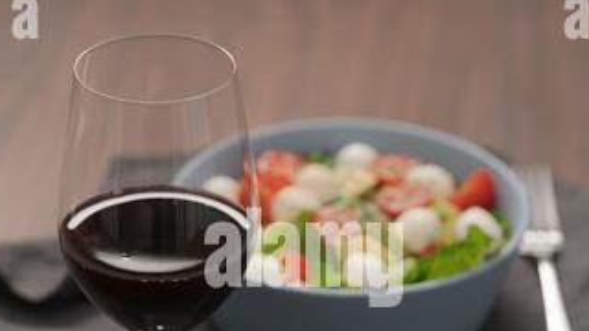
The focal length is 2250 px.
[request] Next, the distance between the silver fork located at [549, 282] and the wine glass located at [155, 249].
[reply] 11.3 inches
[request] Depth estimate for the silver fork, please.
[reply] 47.6 inches
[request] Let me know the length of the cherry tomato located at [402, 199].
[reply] 1.2 inches
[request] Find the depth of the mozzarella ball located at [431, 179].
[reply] 48.1 inches
